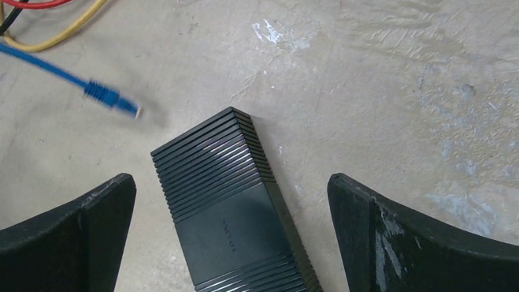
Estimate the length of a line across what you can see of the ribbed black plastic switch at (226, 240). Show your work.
Physical span ≈ 6.7 cm
Endpoints: (186, 258), (289, 214)
Span in pixels = √((289 - 186)² + (258 - 214)²) = 112 px
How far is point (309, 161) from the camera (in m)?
0.209
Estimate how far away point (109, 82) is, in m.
0.290
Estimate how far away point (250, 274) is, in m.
0.188
